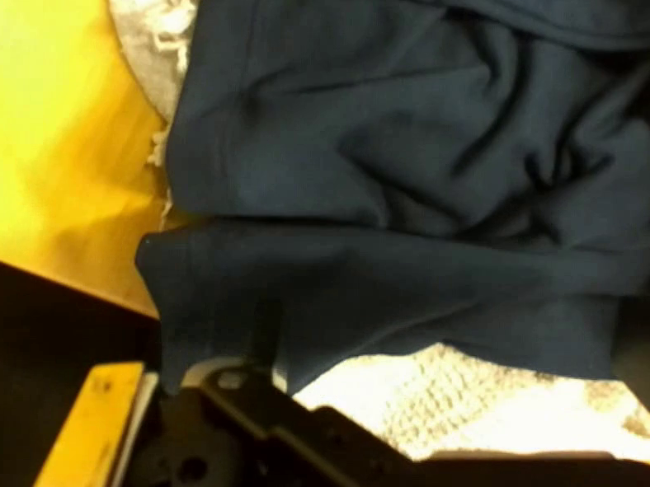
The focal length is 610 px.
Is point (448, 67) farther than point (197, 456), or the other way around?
point (448, 67)

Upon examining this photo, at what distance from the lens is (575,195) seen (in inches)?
7.30

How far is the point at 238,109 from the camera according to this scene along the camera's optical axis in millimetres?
195

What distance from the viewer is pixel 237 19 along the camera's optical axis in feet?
0.618

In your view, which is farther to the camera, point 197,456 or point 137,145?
point 137,145

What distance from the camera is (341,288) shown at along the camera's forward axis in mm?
203

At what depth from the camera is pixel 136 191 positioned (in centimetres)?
22.0

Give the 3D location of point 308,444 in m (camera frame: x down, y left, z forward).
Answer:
(0.030, 0.002, 0.090)

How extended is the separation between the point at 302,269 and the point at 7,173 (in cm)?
10.8

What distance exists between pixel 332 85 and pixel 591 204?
0.292ft

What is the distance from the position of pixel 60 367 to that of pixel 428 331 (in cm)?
99.5

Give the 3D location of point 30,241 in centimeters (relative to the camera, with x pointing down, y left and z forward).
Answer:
(-0.1, 10.6, 22.4)

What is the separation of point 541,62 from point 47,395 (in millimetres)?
1103

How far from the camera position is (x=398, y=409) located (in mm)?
246

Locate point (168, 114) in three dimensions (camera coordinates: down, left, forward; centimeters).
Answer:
(-4.4, 5.2, 20.7)

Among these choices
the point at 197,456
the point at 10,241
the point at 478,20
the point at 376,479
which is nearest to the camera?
the point at 376,479

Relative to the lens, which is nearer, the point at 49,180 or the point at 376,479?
the point at 376,479

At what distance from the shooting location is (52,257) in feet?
0.744

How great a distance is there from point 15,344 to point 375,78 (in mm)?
1030

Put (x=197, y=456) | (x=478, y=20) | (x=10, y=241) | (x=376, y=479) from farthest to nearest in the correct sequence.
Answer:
(x=10, y=241) > (x=478, y=20) > (x=197, y=456) > (x=376, y=479)

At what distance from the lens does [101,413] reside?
10.3 cm

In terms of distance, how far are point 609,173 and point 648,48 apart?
37 mm

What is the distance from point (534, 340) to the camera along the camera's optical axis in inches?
8.31
